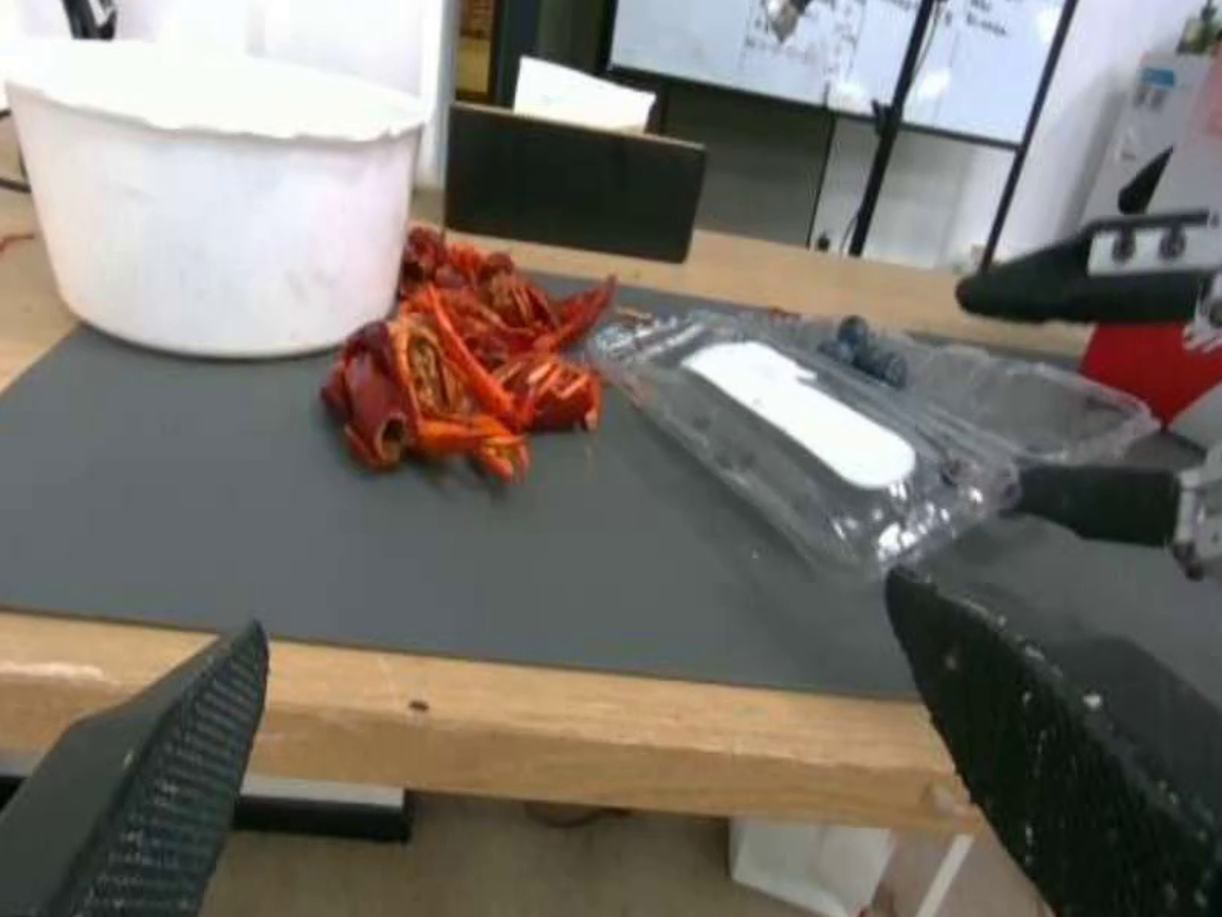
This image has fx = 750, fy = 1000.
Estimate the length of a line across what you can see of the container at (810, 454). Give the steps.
Real size ≈ 20.7 cm
Opposite edges: (590, 342), (962, 533)
Size in pixels = sqrt((962 - 590)^2 + (533 - 342)^2) = 418 px
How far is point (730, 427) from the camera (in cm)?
34.5
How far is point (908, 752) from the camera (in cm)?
24.1
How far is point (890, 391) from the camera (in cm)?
39.2
